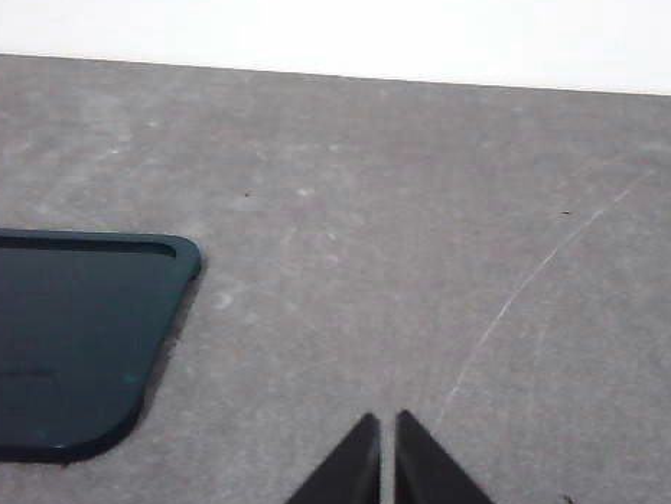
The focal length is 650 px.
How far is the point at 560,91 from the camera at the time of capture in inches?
27.05

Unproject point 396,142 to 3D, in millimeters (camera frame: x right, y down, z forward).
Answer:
(51, -93, 552)

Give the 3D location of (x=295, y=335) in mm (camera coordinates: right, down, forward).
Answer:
(-20, 42, 327)

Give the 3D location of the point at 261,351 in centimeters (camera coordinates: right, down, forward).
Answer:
(-3.6, 4.8, 31.7)

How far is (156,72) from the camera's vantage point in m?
0.678

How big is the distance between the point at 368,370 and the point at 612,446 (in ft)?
0.370

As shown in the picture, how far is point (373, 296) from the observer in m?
0.359

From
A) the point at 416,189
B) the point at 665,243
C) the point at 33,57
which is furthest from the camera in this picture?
the point at 33,57

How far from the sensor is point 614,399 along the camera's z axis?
29.2 cm

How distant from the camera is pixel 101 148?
0.516 meters

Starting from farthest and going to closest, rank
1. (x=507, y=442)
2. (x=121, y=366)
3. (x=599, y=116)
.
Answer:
1. (x=599, y=116)
2. (x=121, y=366)
3. (x=507, y=442)

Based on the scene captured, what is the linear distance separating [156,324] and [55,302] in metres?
0.057

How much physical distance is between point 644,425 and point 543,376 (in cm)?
4.9

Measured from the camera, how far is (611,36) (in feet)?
2.125

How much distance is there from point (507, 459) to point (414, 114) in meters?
0.410

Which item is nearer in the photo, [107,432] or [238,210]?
[107,432]

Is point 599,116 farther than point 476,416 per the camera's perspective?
Yes

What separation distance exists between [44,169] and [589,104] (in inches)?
19.75

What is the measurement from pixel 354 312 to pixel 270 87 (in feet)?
1.236

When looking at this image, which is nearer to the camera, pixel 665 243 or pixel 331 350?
pixel 331 350

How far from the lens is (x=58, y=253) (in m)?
0.379

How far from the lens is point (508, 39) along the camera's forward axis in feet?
2.164

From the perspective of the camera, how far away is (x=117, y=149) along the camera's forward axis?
1.687ft
